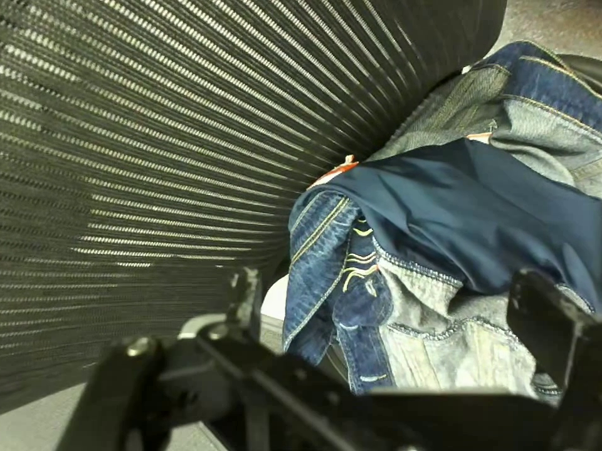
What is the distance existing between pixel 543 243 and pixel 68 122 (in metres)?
0.358

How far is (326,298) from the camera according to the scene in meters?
0.465

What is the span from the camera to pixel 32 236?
283 mm

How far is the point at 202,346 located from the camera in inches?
4.35

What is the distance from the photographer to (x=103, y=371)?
0.099 metres

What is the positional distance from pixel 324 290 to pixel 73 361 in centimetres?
22.6

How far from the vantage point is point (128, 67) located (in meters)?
0.252

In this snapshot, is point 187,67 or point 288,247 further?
point 288,247

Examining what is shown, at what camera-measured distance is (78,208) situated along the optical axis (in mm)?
294

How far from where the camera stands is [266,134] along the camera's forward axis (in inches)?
13.86

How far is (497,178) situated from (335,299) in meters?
0.195

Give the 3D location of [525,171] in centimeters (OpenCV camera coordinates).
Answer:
(22.0, -5.3, 45.5)

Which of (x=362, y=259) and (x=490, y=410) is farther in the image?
(x=362, y=259)

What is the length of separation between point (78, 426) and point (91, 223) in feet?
0.817

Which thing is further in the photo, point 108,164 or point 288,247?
point 288,247

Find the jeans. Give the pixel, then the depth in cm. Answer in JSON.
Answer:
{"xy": [480, 206], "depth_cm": 35.9}

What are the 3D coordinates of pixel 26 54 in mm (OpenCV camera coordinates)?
(-131, -81, 218)

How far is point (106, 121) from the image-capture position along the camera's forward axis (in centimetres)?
26.8
